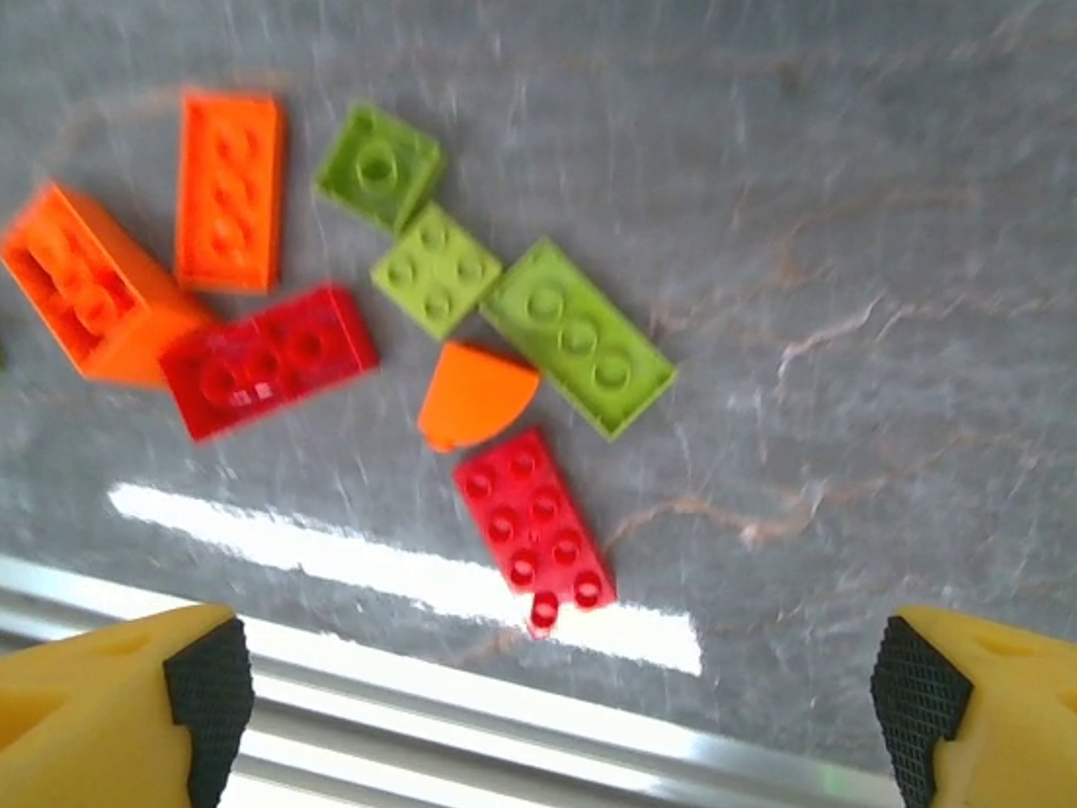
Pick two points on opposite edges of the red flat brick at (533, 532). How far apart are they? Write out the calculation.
Real size ≈ 3.2 cm
Edges: (492, 553), (577, 511)
Size in the image = √((577 − 492)² + (553 − 511)²) = 95 px
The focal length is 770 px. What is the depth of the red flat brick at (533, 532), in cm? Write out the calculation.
Depth = focal length × real size / size in the image = 770 × 3.2 / 95 = 25.9 cm
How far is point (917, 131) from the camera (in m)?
0.26
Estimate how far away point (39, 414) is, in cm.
27.7
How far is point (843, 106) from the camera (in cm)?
25.9
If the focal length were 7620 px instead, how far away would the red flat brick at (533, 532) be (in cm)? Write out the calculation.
Depth = focal length × real size / size in the image = 7620 × 3.2 / 95 = 256.7 cm
